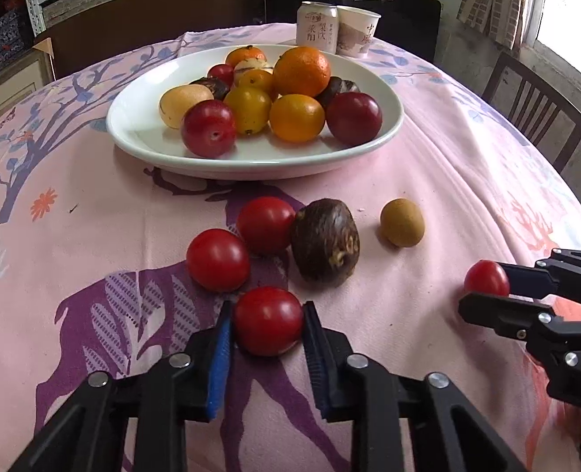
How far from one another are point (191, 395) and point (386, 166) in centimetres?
19.8

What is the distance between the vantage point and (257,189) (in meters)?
0.17

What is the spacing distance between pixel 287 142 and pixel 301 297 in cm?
11.5

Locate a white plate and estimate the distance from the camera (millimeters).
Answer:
[148, 128], 195 millimeters

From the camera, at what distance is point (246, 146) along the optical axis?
18.7cm

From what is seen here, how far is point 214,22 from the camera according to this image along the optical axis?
0.80 metres

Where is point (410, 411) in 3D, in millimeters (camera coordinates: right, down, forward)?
(39, 54, 66)

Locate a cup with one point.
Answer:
(359, 30)

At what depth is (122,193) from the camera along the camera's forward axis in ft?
0.53

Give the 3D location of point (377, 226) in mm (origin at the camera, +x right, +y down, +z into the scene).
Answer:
(55, -6, 165)

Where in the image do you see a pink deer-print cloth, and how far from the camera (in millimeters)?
(50,261), 127 millimeters

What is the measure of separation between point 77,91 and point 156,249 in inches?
14.83

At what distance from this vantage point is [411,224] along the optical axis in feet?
0.47

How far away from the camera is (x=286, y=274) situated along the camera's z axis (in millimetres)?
140

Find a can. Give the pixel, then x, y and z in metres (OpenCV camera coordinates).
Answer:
(316, 27), at (0.046, -0.306, 0.312)

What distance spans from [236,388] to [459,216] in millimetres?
186

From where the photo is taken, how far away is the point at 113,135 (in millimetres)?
147

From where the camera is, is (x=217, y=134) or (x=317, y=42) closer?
(x=217, y=134)

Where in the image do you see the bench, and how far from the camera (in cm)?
[469, 199], 18.9 cm

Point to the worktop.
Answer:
(439,182)

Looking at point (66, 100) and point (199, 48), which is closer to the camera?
point (66, 100)

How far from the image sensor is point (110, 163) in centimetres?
18.0

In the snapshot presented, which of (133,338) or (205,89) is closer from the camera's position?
(133,338)
